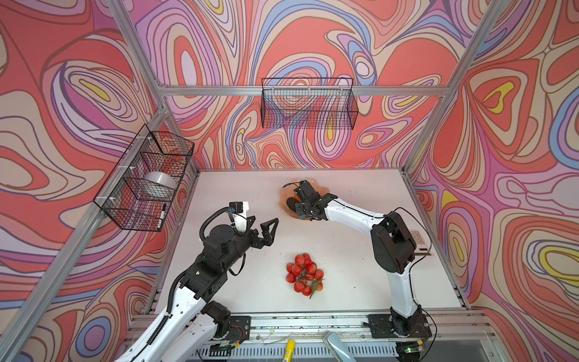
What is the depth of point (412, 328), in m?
0.646
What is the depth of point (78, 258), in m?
0.544
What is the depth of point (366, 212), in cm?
59.8
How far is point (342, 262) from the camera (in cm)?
90.9
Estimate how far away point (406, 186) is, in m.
1.183
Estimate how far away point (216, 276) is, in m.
0.518
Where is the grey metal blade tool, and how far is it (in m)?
(332, 339), 0.683 m
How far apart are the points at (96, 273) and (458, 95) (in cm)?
141.6
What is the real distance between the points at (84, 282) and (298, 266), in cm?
62.6
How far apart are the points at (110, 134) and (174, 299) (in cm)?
55.5
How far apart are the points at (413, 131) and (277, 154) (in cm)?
70.3
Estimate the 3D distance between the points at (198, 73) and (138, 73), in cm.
21.0
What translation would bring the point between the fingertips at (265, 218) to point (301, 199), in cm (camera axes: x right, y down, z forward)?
12.0, -5.8, 6.7
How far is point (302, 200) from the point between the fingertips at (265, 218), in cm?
15.1
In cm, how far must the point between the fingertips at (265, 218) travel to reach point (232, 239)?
19.9
